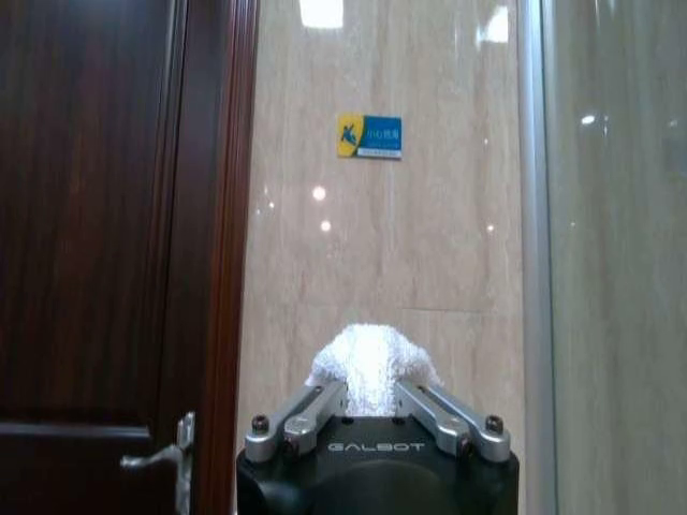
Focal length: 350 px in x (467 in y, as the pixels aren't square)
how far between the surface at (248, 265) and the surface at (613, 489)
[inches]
23.1 in or so.
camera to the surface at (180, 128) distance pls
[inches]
Looks like 28.5 in.
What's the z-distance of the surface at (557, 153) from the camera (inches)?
Around 23.7 in.
